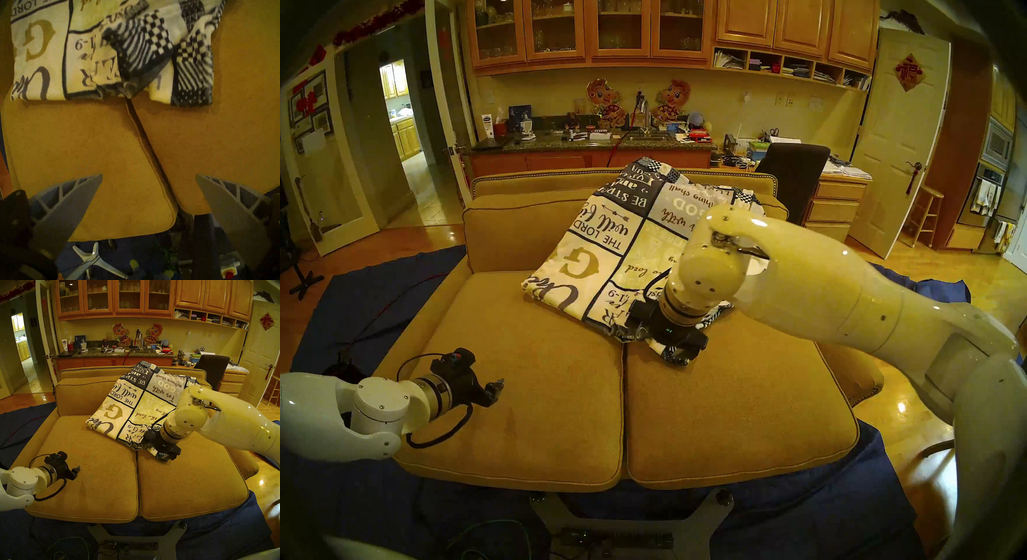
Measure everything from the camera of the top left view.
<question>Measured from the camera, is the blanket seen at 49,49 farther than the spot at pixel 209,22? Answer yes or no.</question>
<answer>yes</answer>
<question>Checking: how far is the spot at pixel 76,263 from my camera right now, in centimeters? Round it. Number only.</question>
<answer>127</answer>
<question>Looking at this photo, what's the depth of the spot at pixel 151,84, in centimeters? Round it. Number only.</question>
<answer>23</answer>
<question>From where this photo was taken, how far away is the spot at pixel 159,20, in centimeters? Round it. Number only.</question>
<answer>19</answer>
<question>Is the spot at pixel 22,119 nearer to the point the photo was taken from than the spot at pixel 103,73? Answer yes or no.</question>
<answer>no</answer>
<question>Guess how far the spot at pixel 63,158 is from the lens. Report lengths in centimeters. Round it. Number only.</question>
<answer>37</answer>
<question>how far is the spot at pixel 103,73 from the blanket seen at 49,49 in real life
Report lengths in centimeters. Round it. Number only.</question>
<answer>20</answer>
